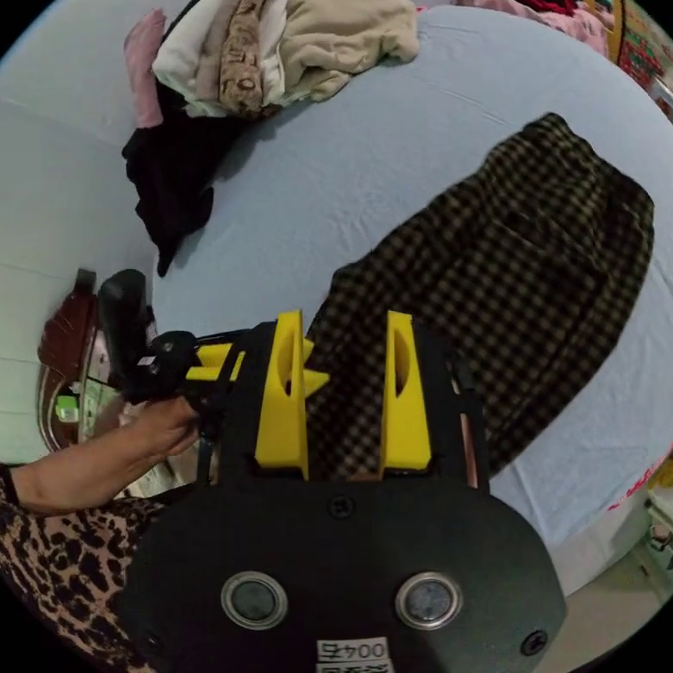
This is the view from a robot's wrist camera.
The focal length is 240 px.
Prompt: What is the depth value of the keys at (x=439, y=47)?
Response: I don't see the keys anywhere in the frame.

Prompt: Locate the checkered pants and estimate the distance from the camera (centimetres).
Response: (x=525, y=266), 18.2 centimetres

